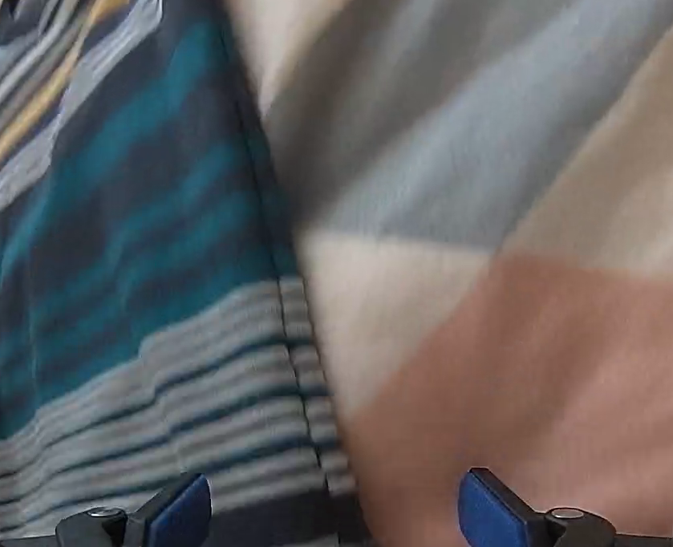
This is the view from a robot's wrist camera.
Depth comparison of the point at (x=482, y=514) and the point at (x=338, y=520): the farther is the point at (x=338, y=520).
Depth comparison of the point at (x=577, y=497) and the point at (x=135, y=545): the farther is the point at (x=577, y=497).
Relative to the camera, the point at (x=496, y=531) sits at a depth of 3.9 inches.
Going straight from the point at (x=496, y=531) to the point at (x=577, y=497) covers 1.3 inches.
